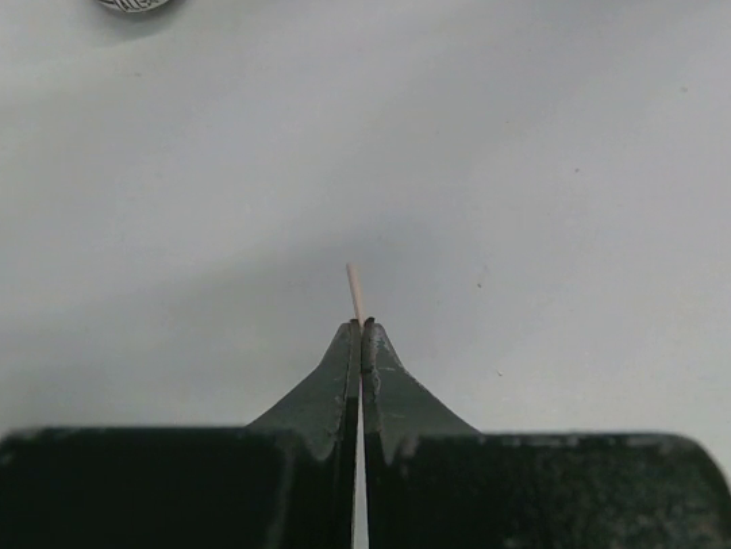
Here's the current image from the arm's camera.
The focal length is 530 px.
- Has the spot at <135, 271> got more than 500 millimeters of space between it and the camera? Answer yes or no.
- No
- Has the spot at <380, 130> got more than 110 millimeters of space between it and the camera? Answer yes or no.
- Yes
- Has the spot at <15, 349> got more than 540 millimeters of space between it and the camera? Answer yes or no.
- No
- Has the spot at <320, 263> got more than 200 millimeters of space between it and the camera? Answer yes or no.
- Yes
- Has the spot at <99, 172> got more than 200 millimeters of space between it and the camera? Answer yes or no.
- Yes
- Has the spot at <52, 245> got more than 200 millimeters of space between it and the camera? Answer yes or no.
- Yes
